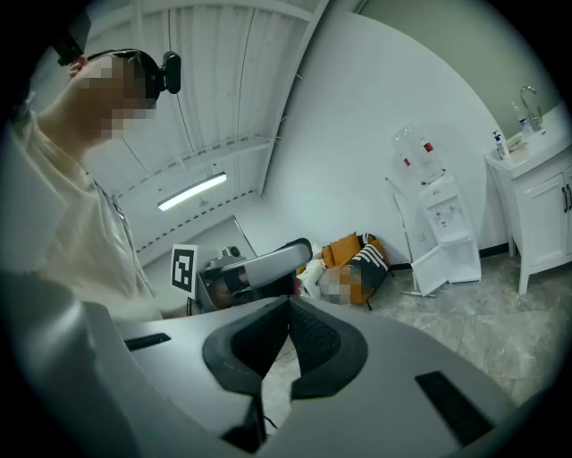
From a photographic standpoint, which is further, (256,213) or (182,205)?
(256,213)

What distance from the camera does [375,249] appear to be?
4.526 feet

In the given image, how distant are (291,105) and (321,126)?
0.657 metres

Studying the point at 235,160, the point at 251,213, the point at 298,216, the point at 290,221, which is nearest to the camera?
the point at 235,160

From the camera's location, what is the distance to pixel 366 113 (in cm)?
95.0

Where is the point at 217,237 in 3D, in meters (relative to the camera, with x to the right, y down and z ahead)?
(-1.953, 0.197, 3.487)

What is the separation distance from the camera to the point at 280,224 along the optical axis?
3.843 metres

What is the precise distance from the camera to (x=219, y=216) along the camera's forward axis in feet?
11.494

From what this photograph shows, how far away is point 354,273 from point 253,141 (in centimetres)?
246.7

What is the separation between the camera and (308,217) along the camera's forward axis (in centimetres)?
263.8

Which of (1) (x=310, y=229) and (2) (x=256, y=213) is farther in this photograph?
(2) (x=256, y=213)

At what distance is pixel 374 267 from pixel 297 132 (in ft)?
6.849

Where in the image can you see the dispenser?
[442,227]

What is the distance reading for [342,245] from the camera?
1.753 meters

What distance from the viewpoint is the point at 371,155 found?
45.54 inches

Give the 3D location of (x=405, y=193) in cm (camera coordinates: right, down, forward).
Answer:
(112.5, -35.4, 104.7)

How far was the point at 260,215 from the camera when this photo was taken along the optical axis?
381.0 cm

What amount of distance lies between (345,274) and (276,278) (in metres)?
1.294
